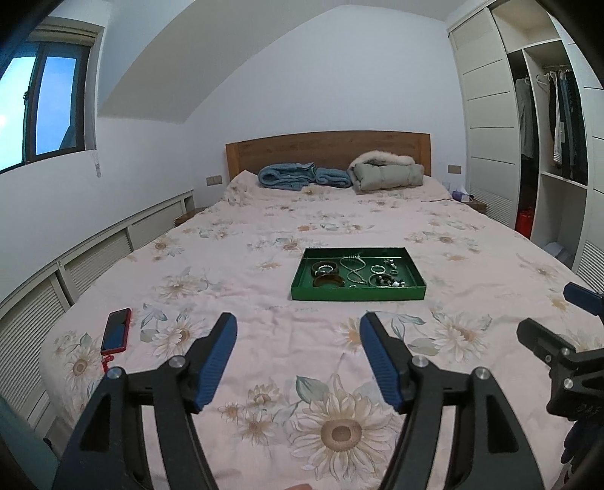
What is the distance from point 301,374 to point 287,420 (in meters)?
0.08

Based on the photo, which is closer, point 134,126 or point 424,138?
point 134,126

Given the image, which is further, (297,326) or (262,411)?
(297,326)

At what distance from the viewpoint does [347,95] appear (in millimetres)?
1662

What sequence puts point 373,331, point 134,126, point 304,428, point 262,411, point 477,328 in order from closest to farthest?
point 373,331
point 304,428
point 262,411
point 477,328
point 134,126

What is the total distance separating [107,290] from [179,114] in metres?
1.87

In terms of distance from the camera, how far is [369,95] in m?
1.64

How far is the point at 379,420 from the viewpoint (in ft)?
0.76

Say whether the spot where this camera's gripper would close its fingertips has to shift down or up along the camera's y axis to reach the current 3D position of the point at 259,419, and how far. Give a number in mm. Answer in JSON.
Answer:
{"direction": "down", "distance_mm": 194}

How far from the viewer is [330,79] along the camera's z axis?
63.75 inches

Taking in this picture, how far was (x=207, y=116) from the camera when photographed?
182.9cm

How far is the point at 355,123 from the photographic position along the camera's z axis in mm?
1756

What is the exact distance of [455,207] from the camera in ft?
3.73

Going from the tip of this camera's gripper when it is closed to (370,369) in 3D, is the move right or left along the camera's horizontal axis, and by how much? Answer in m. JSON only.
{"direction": "right", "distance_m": 0.110}

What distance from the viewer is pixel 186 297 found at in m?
0.55

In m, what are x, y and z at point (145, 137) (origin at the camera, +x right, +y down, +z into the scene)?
(-1.197, -0.909, 1.353)

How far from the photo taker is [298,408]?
0.886 ft

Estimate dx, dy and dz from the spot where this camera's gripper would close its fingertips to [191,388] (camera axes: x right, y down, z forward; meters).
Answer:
(-0.037, 0.012, -0.067)

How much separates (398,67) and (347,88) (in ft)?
1.92

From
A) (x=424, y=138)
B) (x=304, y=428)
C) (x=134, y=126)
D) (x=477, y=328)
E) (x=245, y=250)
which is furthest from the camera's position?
(x=424, y=138)

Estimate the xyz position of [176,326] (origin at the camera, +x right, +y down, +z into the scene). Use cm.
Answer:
(-27.3, 16.1, 44.6)

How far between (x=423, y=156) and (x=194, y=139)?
2.18 metres

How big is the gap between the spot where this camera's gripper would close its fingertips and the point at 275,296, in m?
0.41

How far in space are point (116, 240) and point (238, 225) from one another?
94.4cm

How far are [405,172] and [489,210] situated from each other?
3.267 feet

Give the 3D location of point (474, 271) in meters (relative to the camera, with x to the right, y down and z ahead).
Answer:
(0.487, 0.048, 0.509)
